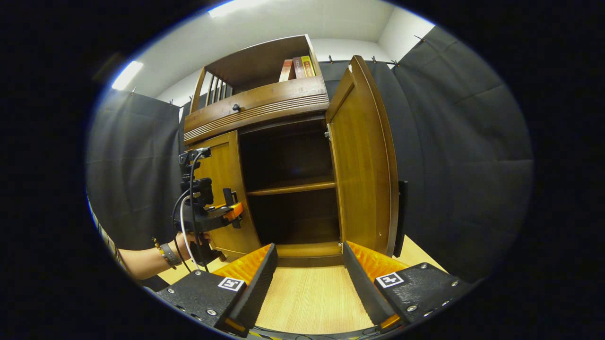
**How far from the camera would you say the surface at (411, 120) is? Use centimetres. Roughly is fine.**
It's 83 cm away.

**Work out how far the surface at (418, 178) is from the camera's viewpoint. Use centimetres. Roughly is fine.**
Somewhere near 85 cm.

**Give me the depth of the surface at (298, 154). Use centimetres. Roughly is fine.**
It's 85 cm away.

